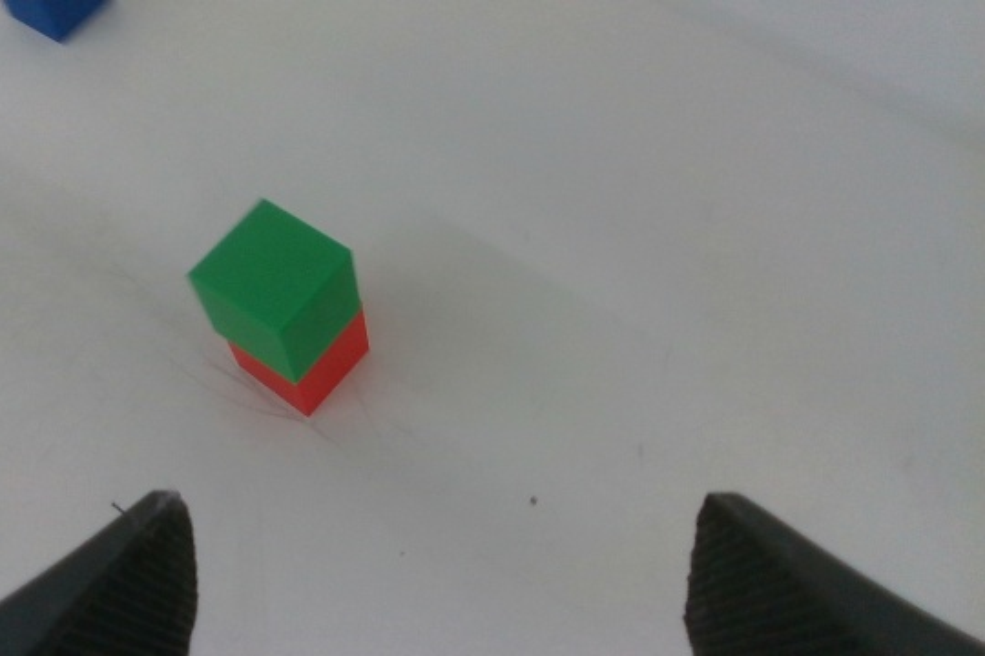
depth at the green cube ... 34.9cm
the green cube measured width ... 6.8cm
